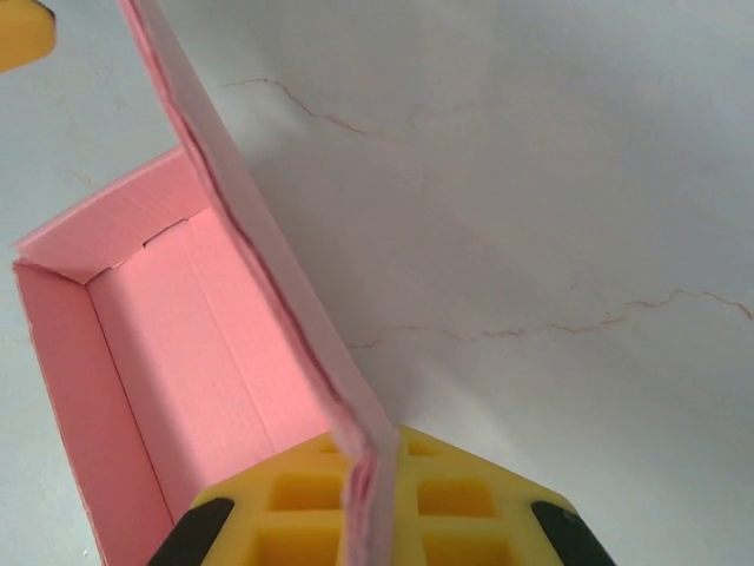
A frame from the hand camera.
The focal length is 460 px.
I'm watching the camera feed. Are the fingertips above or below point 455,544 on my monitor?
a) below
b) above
b
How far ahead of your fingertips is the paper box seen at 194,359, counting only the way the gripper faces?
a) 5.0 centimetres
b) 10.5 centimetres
b
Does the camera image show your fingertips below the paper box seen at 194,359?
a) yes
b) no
a
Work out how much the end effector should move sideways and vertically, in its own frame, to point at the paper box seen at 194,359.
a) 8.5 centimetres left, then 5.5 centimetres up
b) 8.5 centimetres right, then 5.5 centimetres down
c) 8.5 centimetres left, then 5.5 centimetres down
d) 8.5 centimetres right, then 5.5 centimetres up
c
